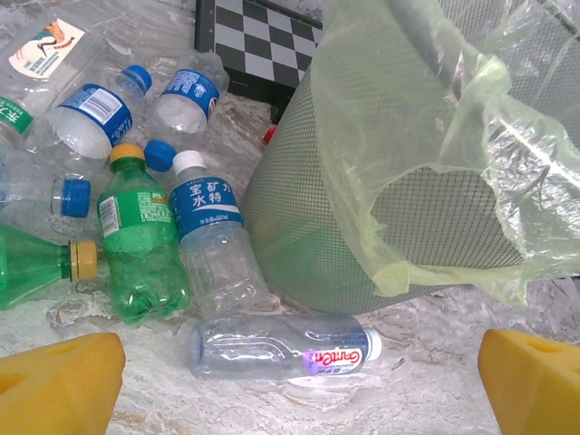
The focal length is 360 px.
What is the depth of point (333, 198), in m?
0.225
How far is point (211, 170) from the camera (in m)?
0.411
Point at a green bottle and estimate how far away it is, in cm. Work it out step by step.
Location: (136, 240)
Edges: (104, 245), (175, 229)
Size in the image = √((175 − 104)² + (245 − 229)²) = 73 px
Actual size ≈ 5.6 cm
Depth = focal length × actual size / size in the image = 360 × 5.6 / 73 = 27.6 cm
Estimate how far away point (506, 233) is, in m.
0.140
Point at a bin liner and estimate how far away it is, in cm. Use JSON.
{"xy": [471, 136], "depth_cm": 12.6}
